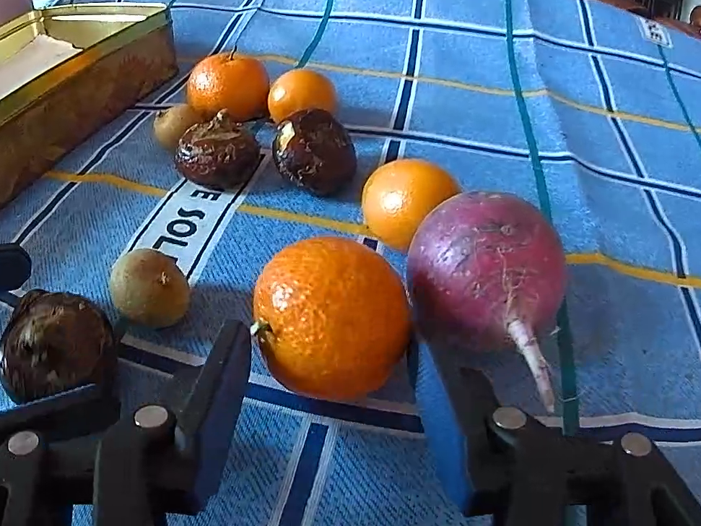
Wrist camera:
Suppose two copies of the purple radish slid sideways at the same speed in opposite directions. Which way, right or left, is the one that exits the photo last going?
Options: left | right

left

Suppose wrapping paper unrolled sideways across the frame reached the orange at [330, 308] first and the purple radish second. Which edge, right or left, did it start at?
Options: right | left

left

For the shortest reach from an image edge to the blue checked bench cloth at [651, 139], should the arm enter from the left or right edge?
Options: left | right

right

